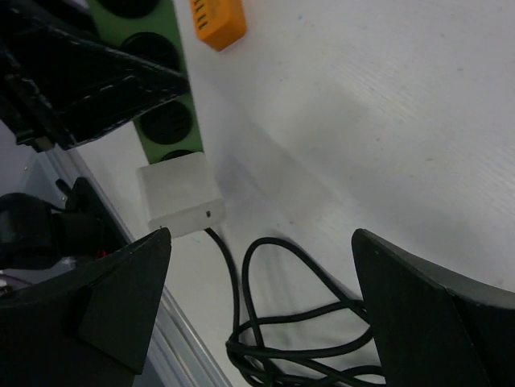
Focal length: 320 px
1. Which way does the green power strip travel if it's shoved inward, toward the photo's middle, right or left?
right
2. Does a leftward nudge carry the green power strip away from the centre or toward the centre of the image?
away from the centre
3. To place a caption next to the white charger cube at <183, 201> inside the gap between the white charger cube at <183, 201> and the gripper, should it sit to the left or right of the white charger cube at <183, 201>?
right
